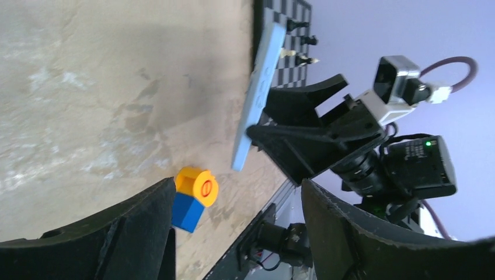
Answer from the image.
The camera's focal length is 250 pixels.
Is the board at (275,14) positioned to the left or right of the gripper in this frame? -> right
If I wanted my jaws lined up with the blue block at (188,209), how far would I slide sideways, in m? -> left 0.071m
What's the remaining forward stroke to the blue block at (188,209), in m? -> 0.065m
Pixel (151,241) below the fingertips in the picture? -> yes
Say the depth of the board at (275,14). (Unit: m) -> 0.479m
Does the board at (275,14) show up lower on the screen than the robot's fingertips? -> no
